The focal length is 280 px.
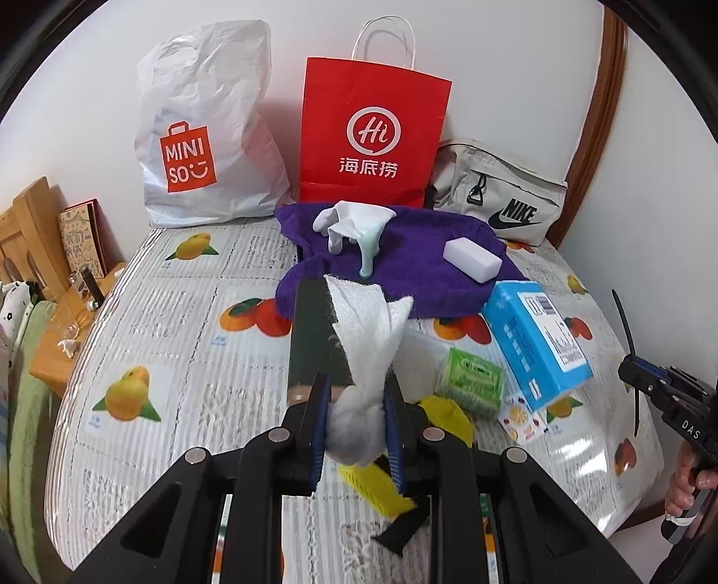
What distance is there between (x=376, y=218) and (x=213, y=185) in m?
0.235

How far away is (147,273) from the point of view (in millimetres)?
310

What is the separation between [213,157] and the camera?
29.2cm

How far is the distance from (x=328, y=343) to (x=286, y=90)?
0.480 metres

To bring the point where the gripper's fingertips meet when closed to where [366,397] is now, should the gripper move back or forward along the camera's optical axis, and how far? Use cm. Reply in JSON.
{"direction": "back", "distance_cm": 2.0}

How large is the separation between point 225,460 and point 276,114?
1.812 ft

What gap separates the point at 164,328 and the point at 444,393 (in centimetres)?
30.7

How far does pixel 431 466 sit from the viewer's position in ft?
0.216

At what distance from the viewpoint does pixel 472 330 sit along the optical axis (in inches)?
12.80

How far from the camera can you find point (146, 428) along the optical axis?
183 millimetres

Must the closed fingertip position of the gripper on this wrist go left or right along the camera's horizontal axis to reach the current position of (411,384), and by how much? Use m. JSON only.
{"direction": "right", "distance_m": 0.057}

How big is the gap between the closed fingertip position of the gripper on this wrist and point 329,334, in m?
0.086

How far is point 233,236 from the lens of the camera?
381 mm

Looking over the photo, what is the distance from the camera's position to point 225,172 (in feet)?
1.035

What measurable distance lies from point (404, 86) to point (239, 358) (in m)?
0.434

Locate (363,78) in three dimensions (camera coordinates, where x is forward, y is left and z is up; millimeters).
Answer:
(299, -13, 344)

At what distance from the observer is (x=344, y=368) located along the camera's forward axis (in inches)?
7.67

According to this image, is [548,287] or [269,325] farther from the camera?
[548,287]

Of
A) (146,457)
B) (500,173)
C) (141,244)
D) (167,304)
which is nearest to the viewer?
(146,457)

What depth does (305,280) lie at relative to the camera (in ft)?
0.825

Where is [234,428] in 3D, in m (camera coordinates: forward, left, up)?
(0.207, 0.103, -0.100)

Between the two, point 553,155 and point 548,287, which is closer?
point 548,287

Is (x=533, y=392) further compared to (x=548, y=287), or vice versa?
(x=548, y=287)

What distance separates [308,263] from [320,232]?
0.106 meters

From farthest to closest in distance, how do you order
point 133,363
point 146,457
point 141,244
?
point 141,244
point 133,363
point 146,457

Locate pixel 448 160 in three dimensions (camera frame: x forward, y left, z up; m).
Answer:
(0.447, -0.181, 0.289)

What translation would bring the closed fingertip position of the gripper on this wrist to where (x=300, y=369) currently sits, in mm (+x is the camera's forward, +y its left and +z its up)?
(61, 38, -6)
